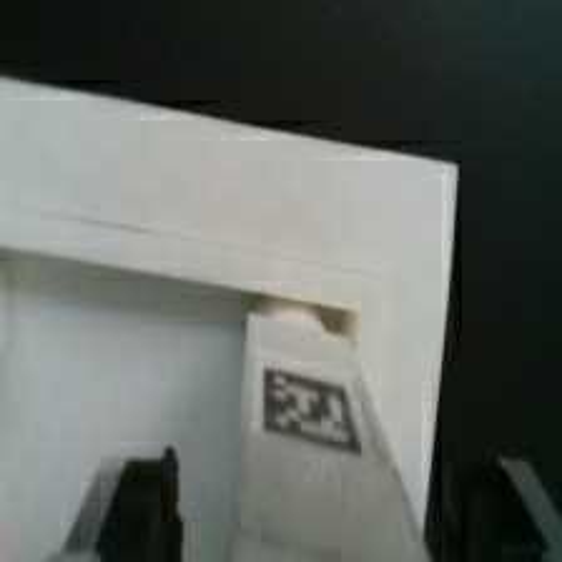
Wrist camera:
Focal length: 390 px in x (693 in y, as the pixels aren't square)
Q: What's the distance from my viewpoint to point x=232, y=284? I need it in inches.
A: The camera is separated from point x=232, y=284 by 4.5 inches.
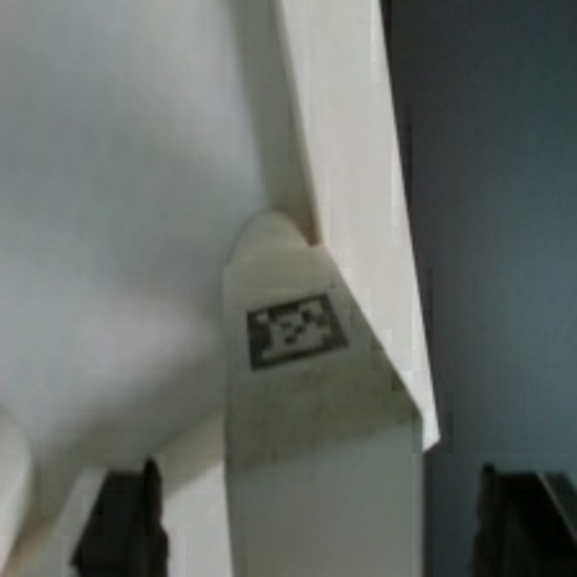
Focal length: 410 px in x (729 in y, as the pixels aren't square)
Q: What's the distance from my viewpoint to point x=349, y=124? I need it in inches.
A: The camera is separated from point x=349, y=124 by 4.8 inches.
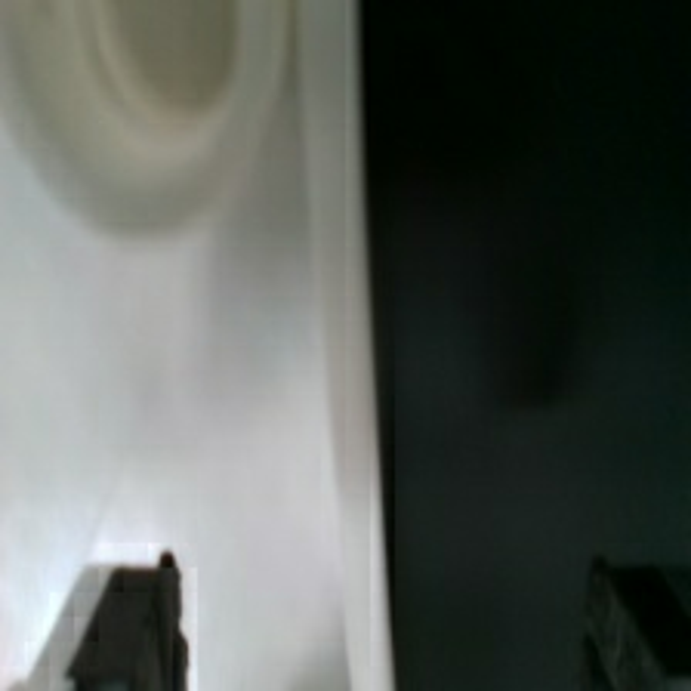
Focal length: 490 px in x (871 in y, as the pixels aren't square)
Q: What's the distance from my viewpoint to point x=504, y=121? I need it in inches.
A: The camera is separated from point x=504, y=121 by 3.4 inches.
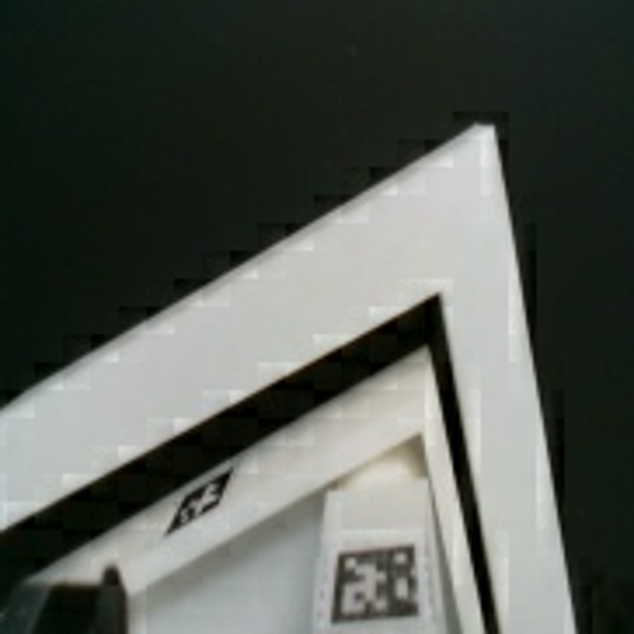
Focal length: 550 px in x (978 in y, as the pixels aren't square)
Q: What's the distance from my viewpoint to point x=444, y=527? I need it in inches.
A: The camera is separated from point x=444, y=527 by 6.2 inches.
